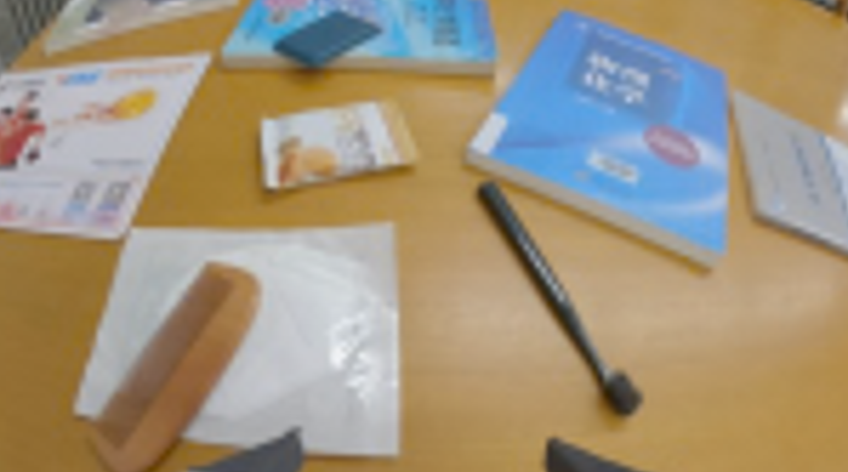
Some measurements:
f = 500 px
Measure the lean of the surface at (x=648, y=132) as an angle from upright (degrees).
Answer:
89
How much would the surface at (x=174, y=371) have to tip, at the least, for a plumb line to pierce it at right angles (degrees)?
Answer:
2
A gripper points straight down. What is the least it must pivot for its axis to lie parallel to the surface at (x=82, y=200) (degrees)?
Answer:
90
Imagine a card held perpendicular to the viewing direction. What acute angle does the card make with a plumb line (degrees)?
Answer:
53
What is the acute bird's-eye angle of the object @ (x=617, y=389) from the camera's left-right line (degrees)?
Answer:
67
